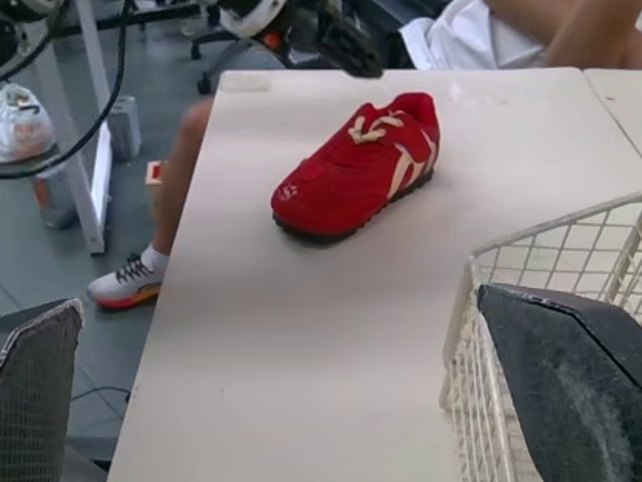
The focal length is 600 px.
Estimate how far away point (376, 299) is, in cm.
39.4
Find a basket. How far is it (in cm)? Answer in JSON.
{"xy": [630, 251], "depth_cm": 24.5}
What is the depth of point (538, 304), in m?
0.085
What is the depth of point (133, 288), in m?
1.500
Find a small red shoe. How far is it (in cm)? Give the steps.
Pixel: (381, 157)
Edge pixels: (278, 224), (437, 115)
Apparent size = sqrt((437 - 278)**2 + (224 - 115)**2) = 193 px
Physical size ~ 14.9 cm
Distance = focal length * physical size / apparent size = 600 * 14.9 / 193 = 46.3 cm
